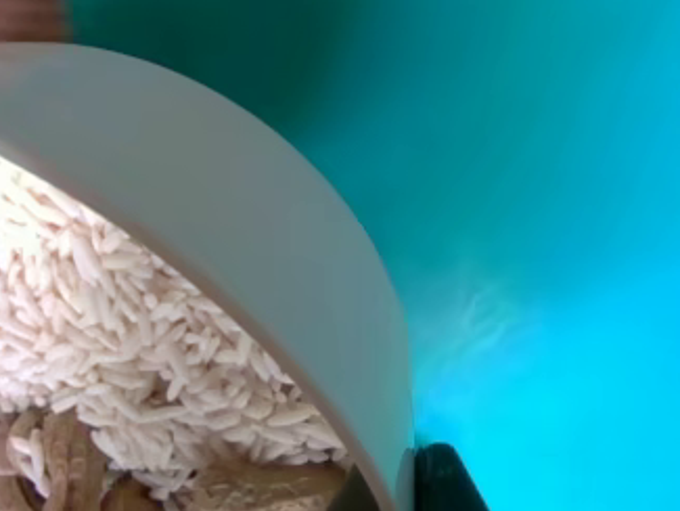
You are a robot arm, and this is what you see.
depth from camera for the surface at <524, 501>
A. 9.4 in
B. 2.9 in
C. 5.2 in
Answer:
A. 9.4 in
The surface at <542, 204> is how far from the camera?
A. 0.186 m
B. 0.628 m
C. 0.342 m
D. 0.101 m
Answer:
A. 0.186 m
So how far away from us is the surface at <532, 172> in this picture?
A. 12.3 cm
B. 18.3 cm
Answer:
B. 18.3 cm
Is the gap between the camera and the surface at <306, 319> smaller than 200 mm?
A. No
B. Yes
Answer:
B. Yes
